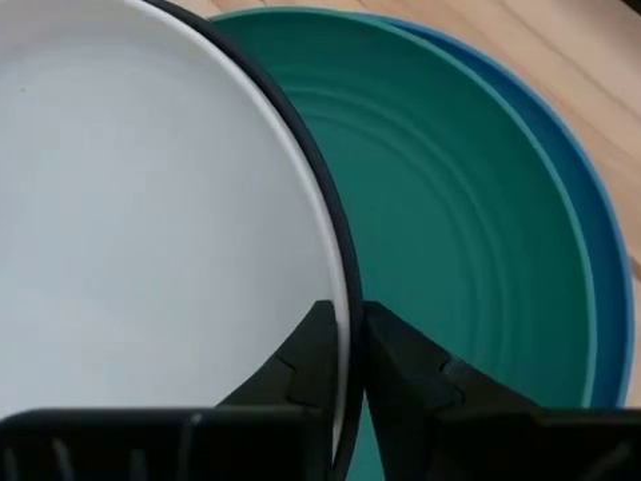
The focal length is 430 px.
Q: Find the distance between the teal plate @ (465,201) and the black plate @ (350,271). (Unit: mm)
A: 103 mm
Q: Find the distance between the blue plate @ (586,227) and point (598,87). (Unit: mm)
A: 77 mm
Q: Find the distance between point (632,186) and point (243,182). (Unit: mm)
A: 177 mm
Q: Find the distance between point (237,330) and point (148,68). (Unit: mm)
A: 89 mm
